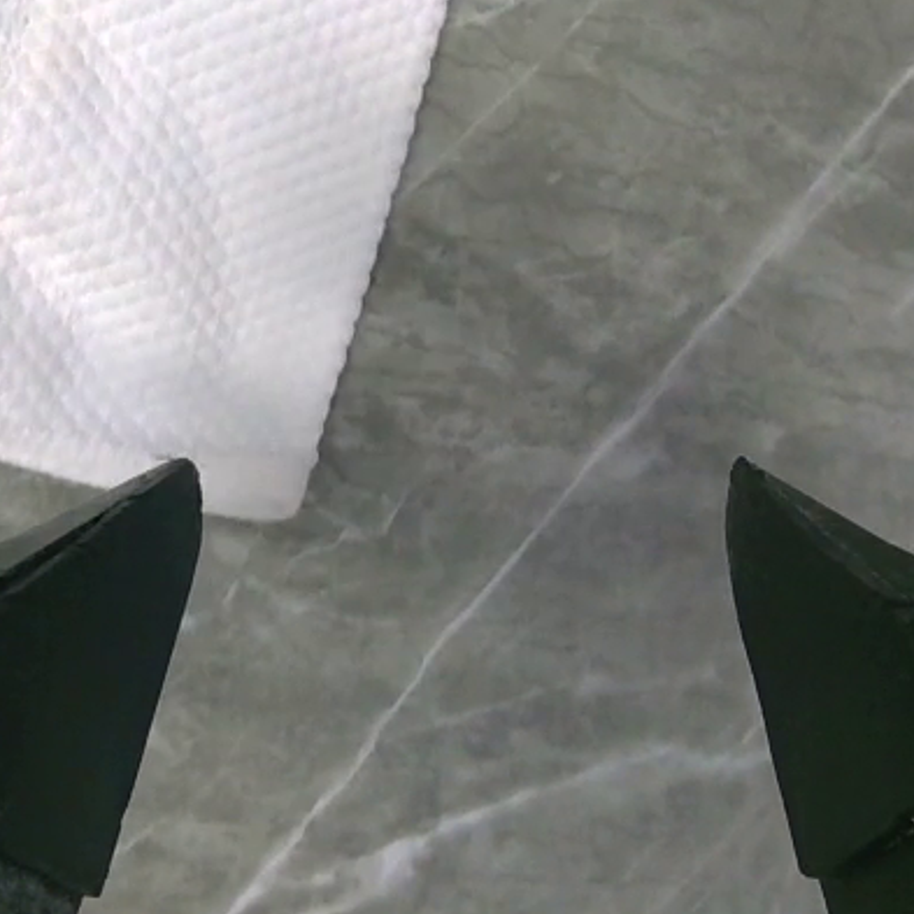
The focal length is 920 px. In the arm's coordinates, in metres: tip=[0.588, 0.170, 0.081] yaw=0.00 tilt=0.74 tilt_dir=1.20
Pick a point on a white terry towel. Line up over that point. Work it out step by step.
White terry towel: pixel (77, 80)
Going straight down, the gripper lands at: (387, 407)
Offset right in the picture: about -0.057 m
Offset up in the picture: about 0.067 m
Picture right, in the arm's axes = (cos(yaw), sin(yaw)) = (cos(0.00), sin(0.00)) = (1.000, 0.000)
Picture up, in the arm's axes = (-sin(yaw), cos(yaw)) = (0.000, 1.000)
Move = offset right * picture right + offset up * picture up = -0.057 * (1.000, 0.000) + 0.067 * (0.000, 1.000) = (-0.057, 0.067) m
Goal = tip + move = (0.588, 0.170) + (-0.057, 0.067) = (0.531, 0.237) m
Length of the move = sqrt((-0.057)^2 + 0.067^2) = 0.088 m
Already lined up (within 0.02 m)? 0.088 >= 0.02, so no
